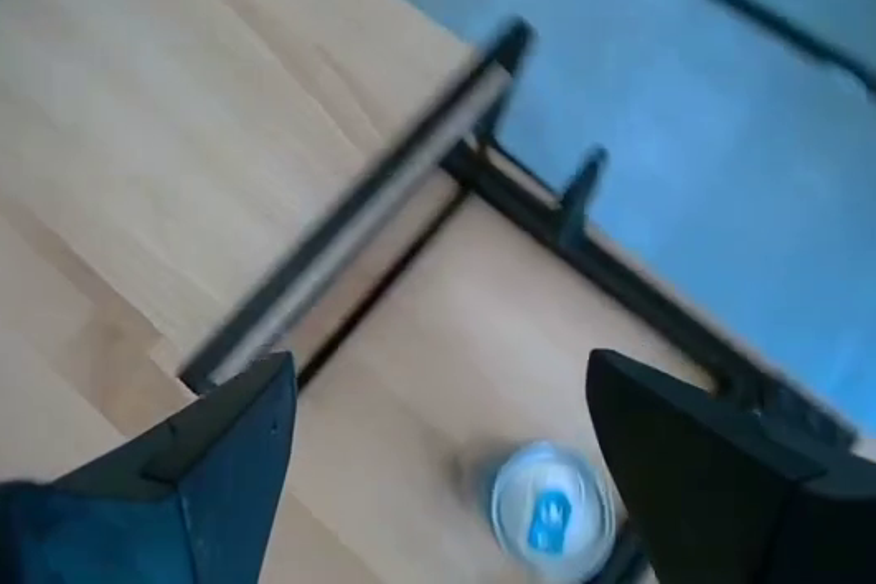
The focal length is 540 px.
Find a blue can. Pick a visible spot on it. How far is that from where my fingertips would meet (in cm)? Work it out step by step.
Where the fingertips would meet: at (442, 377), depth ~ 10.9 cm
Blue can: at (553, 523), depth ~ 31.9 cm
Forward = object depth - fingertip depth = 31.9 - 10.9 = 21.0 cm
Right of the fingertips ~ 8.7 cm
Down from the fingertips ~ 12.4 cm
Total distance = sqrt(forward**2 + right**2 + down**2) = sqrt(21.0**2 + 8.7**2 + 12.4**2) = 25.9 cm
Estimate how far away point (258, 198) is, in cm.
39.4
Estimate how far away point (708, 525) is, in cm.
7.1
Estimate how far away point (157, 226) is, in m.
0.39
